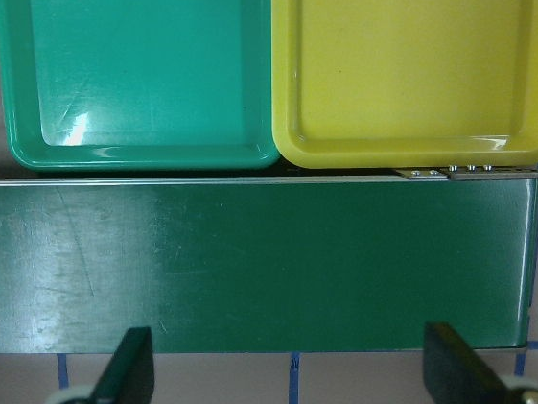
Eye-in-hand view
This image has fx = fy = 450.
Operator: To slip past the yellow tray at column 415, row 53 without contact, should the gripper travel along the right or left part of the frame?
A. left B. right
Robot: A. left
Operator: If we cropped this photo down to only its right half, would the part of the green tray at column 133, row 44 still be in it?
A. yes B. no
Robot: B. no
Operator: Drag the green tray at column 133, row 44 horizontally toward the nearest side edge of the frame. Which of its sides is at the front, right or left?
A. right B. left
Robot: B. left
